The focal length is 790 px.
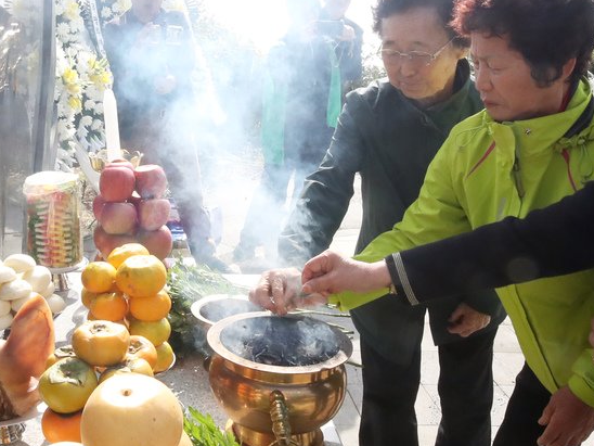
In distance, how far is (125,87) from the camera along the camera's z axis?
7.09 metres

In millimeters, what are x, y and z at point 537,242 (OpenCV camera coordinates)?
(738, 62, 2527)

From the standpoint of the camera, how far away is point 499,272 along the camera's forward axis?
2.63 meters

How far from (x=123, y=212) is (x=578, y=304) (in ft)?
8.65

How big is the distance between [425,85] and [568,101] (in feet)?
2.42

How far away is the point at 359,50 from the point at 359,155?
508 centimetres

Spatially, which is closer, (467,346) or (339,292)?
(339,292)

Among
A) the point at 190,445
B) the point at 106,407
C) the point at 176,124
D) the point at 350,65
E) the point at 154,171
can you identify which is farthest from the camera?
the point at 350,65

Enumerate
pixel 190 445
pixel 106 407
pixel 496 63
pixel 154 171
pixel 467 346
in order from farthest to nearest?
pixel 154 171, pixel 467 346, pixel 496 63, pixel 190 445, pixel 106 407

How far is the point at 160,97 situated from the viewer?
7.11 metres

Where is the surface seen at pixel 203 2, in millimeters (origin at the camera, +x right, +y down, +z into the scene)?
(-1237, -2859, 10260)

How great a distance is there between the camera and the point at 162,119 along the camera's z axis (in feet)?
23.4

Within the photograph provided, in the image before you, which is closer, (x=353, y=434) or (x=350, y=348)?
(x=350, y=348)

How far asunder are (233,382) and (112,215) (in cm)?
204

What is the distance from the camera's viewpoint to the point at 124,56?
7.04 metres

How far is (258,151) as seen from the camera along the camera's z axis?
1505 cm

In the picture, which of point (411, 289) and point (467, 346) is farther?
point (467, 346)

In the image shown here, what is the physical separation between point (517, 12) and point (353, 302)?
3.74 feet

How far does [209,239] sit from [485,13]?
477 cm

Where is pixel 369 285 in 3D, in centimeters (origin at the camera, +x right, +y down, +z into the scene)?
(25, 22, 280)

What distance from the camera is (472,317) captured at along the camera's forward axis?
3.40 m

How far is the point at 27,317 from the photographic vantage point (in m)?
2.57

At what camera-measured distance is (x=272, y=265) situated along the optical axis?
760 centimetres
